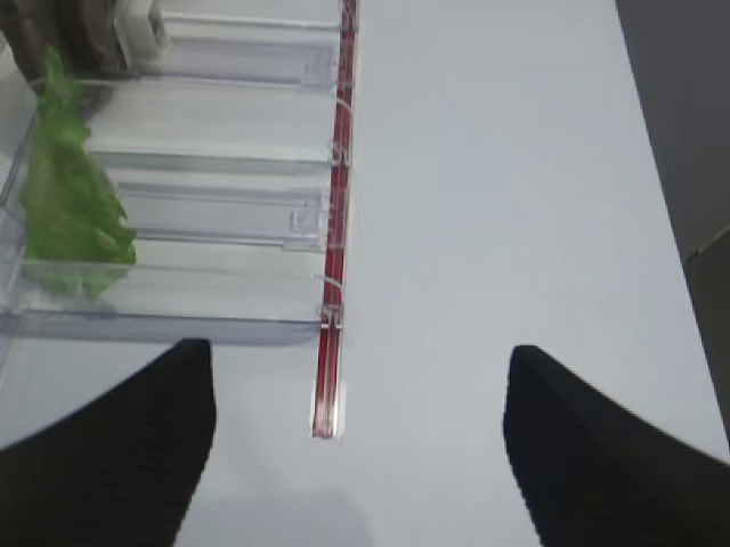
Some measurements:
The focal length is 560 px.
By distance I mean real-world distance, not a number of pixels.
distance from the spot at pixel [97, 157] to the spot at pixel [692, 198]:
87 cm
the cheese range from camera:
Not found
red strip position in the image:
[334, 343]
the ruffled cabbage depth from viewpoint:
24 cm
